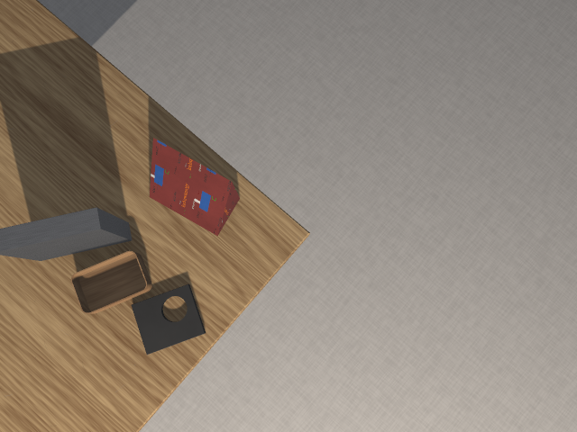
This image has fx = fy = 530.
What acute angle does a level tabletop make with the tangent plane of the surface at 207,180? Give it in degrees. 60
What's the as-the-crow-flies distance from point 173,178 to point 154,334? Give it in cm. 23
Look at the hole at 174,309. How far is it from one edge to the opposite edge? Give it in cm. 4
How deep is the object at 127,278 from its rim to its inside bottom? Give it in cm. 3
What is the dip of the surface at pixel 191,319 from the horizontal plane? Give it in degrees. 0
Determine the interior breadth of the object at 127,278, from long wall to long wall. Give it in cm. 6
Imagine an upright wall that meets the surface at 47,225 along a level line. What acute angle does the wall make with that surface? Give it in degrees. 90
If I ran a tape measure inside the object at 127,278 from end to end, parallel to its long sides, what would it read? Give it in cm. 10
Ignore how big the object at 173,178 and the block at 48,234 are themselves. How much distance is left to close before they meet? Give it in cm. 5
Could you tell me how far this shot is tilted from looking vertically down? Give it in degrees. 9
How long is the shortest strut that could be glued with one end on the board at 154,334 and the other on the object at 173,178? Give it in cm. 9
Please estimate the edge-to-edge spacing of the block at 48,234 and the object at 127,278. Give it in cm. 2
